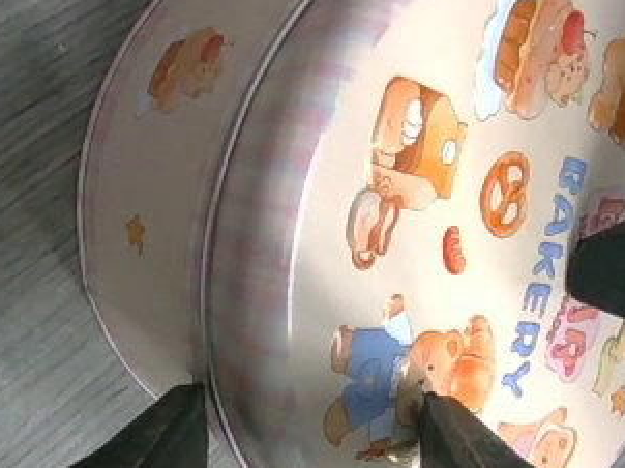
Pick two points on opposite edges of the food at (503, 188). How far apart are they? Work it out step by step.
Actual size ≈ 1.5 cm
Edge pixels: (501, 237), (506, 154)
Apparent size = sqrt((506 - 501)^2 + (237 - 154)^2) = 83 px
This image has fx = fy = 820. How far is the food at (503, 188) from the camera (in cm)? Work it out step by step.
Distance = focal length * actual size / apparent size = 820 * 1.5 / 83 = 14.8 cm
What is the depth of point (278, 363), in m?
0.131
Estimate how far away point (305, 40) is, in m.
0.124
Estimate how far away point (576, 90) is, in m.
0.153
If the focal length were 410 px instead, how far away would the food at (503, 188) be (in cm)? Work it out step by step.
Distance = focal length * actual size / apparent size = 410 * 1.5 / 83 = 7.4 cm
